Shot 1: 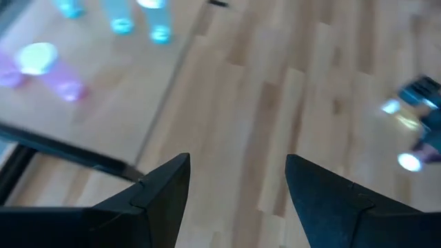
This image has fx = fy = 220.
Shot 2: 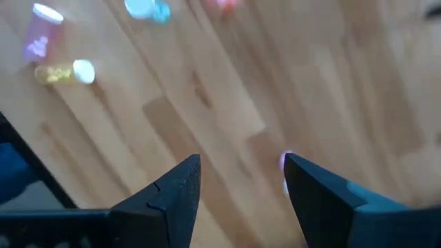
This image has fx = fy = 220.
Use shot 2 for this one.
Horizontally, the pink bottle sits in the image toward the left.
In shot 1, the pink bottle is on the left.
